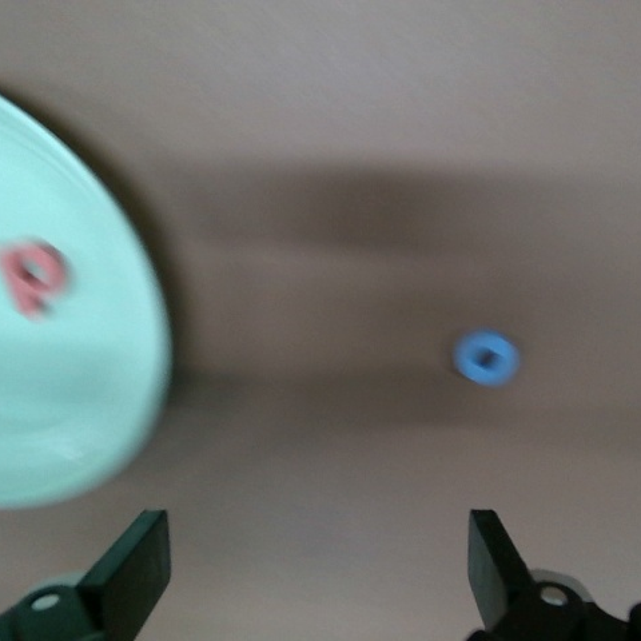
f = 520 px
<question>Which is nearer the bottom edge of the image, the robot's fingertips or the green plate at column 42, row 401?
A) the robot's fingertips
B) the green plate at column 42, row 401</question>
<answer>A</answer>
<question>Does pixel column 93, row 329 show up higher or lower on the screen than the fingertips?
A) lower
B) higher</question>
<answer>B</answer>
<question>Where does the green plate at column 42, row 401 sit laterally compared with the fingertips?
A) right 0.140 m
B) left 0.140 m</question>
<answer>B</answer>
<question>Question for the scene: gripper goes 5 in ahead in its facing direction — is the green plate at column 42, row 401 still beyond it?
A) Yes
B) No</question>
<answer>B</answer>
